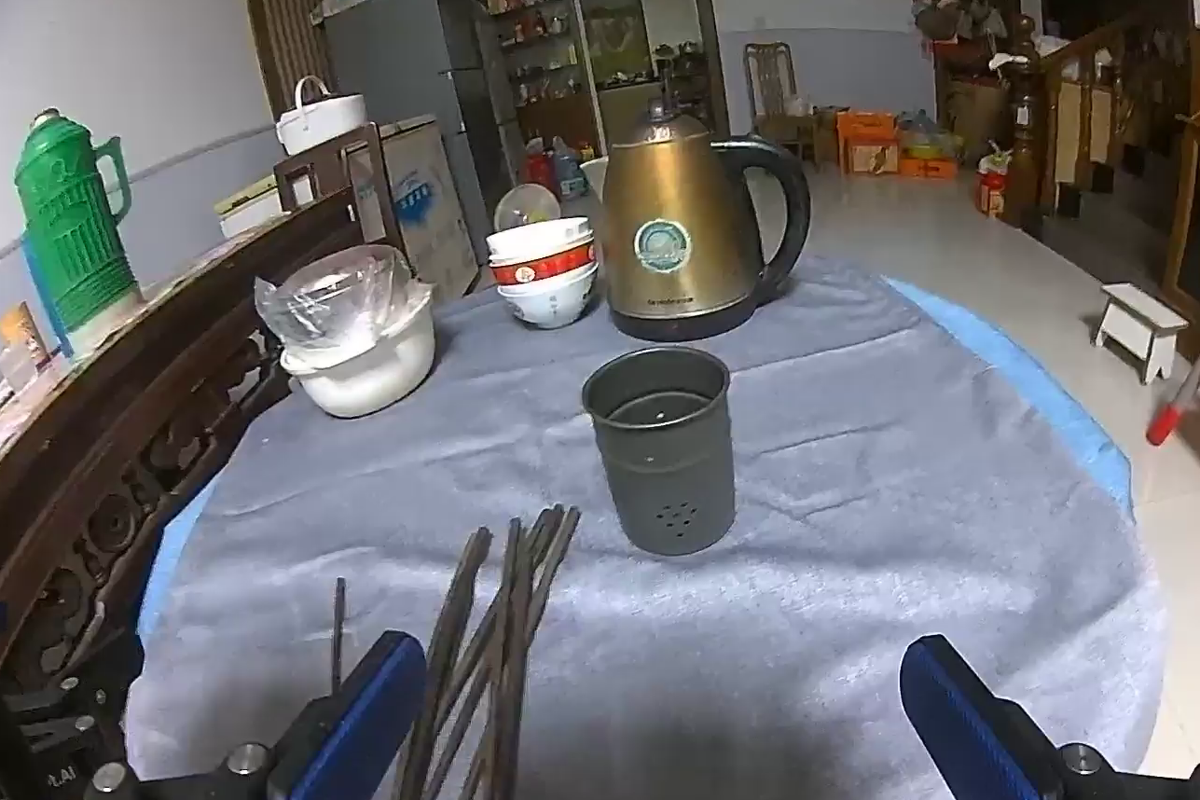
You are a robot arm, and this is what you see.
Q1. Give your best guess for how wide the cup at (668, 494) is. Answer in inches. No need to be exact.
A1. 3 in

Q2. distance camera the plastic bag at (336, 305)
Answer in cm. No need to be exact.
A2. 47 cm

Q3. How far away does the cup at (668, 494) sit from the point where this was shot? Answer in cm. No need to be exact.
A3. 31 cm

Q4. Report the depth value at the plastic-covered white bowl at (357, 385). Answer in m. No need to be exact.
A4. 0.52 m

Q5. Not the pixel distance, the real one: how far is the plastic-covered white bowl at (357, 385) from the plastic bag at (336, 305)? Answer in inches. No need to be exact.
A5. 3 in

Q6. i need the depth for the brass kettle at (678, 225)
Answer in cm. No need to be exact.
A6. 49 cm

